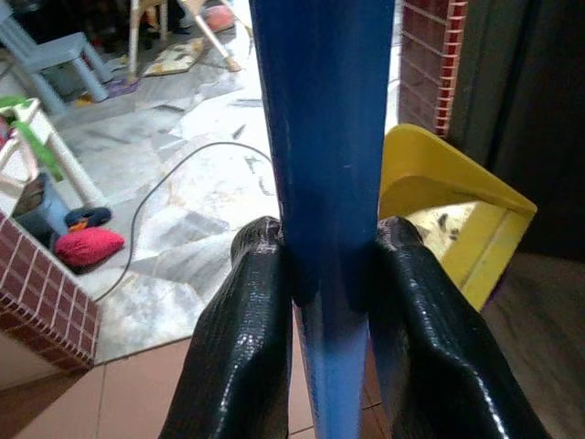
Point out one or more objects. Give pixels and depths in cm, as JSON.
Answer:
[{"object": "blue broom handle", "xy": [320, 110], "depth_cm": 6.3}]

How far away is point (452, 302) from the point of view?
6.4cm

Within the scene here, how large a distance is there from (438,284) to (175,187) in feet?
4.64

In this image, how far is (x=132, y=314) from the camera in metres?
1.03

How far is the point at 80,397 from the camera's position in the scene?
89.3cm

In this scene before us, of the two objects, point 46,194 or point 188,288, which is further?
point 46,194

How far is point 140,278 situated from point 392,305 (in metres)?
1.16

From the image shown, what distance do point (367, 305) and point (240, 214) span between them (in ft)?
3.76

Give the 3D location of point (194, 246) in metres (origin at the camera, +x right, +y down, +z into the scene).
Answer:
(-0.302, 0.100, 1.161)

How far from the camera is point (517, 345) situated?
813 millimetres

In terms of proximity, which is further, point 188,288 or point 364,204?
point 188,288

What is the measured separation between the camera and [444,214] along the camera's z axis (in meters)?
0.59

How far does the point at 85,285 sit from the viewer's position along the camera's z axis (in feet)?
3.73

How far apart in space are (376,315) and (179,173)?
4.800 feet

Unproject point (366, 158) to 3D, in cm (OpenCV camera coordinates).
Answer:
(1.4, -1.0, 6.9)

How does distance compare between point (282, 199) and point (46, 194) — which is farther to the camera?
point (46, 194)

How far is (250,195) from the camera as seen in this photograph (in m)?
1.28

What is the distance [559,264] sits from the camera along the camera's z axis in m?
0.90
